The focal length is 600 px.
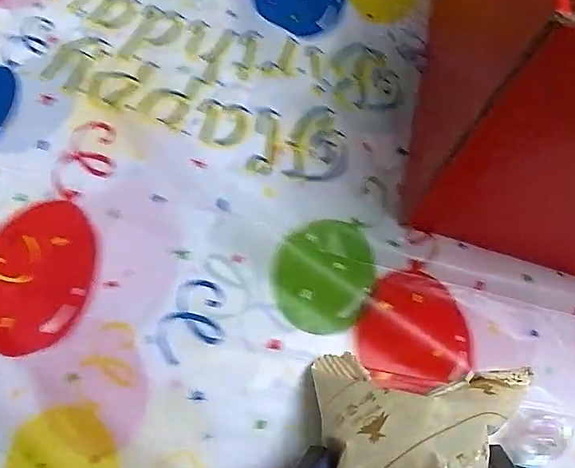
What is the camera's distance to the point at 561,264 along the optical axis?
0.662ft

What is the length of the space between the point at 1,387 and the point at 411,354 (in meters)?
0.132

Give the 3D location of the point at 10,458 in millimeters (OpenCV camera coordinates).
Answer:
(-86, 62, 157)

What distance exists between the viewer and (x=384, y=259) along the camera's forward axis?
0.200 metres

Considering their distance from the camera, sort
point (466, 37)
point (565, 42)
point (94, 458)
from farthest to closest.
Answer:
point (466, 37) > point (94, 458) > point (565, 42)

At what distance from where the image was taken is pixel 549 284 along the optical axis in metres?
0.206

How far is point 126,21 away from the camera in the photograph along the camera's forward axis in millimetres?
228

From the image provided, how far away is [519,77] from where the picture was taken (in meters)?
0.130

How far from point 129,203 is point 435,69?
0.118 metres

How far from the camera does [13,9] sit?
0.226 m

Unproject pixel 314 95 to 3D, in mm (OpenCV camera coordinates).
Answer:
(9, -53, 224)

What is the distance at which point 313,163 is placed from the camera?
0.694ft

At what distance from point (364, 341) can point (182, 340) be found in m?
0.057

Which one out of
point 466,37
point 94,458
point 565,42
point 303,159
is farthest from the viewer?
point 303,159

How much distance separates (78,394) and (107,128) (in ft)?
0.302

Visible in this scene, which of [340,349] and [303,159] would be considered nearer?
[340,349]

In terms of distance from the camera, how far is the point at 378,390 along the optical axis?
14.5cm

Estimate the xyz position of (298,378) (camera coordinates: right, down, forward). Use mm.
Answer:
(3, 44, 180)

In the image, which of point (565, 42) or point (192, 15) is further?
point (192, 15)

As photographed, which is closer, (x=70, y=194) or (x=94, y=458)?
(x=94, y=458)

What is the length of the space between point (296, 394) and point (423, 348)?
4.5cm

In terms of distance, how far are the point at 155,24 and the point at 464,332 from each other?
0.168m

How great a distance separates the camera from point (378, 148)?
0.714 feet
